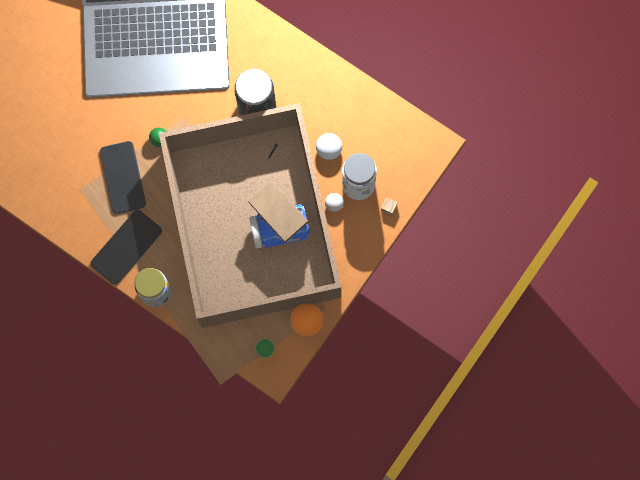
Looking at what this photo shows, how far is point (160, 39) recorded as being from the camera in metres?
3.218

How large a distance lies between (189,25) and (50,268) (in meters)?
1.035

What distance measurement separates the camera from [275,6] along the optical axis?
414.0 centimetres

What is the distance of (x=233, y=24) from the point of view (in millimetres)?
3237

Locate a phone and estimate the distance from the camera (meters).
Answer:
(126, 247), 3.122 meters

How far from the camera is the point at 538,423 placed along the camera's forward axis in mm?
3880

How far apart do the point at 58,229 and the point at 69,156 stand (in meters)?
0.162

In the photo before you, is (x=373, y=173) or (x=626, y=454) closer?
(x=373, y=173)

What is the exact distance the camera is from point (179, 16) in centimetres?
322.9

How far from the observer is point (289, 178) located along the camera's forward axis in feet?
10.357

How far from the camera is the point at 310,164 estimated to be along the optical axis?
3.042 metres

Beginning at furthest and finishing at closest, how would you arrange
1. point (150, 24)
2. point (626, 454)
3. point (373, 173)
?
point (626, 454)
point (150, 24)
point (373, 173)

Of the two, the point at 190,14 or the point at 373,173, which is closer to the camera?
the point at 373,173

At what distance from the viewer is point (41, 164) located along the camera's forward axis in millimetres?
3173

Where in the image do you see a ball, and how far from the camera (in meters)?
(328, 146), 3.117 meters

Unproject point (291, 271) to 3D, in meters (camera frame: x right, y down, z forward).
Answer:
(-0.060, 0.067, 3.113)

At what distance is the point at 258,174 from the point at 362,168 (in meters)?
0.258

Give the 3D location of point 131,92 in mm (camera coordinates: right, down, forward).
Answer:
(-409, -320, 3193)

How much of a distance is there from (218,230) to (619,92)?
1458 millimetres
